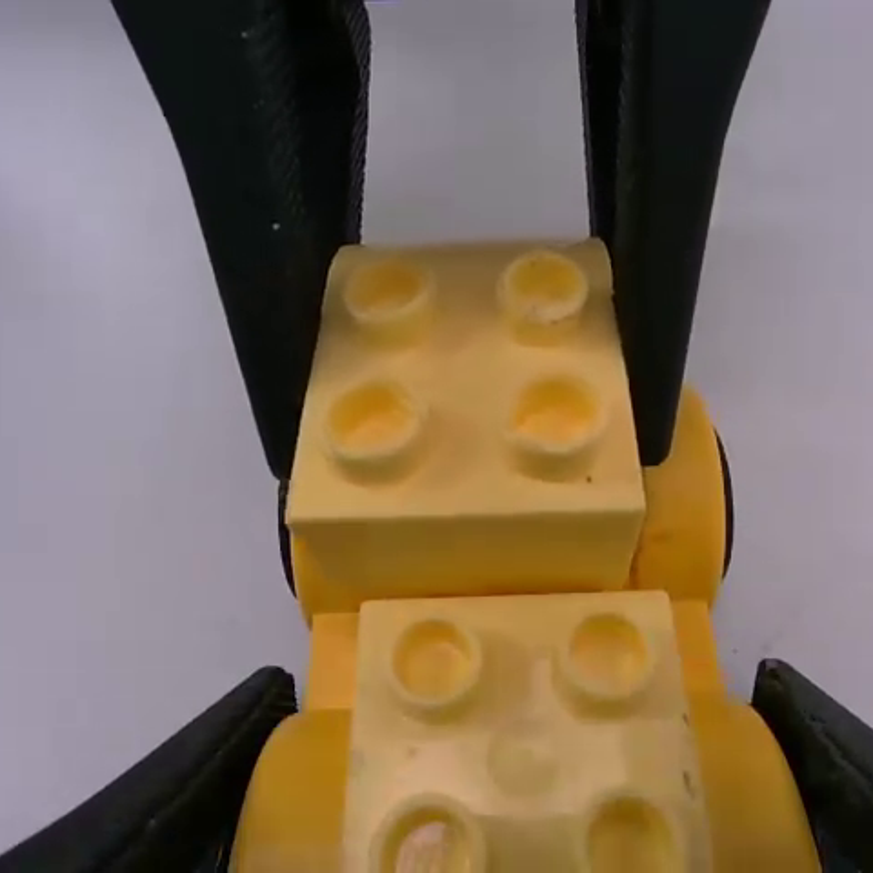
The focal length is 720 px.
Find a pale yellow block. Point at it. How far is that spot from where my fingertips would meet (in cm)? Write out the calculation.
Where the fingertips would meet: at (520, 706), depth ≈ 9.5 cm
Pale yellow block: at (522, 737), depth ≈ 6.5 cm
Forward = object depth − fingertip depth = 6.5 − 9.5 = -3.0 cm
Right of the fingertips ≈ 0.0 cm
Down from the fingertips ≈ -0.8 cm
Total distance = √(forward² + right² + down²) = √((-3.0)² + 0.0² + (-0.8)²) = 3.1 cm
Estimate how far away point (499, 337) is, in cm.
7.5
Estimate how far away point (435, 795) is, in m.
0.061
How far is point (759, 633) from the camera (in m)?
0.113
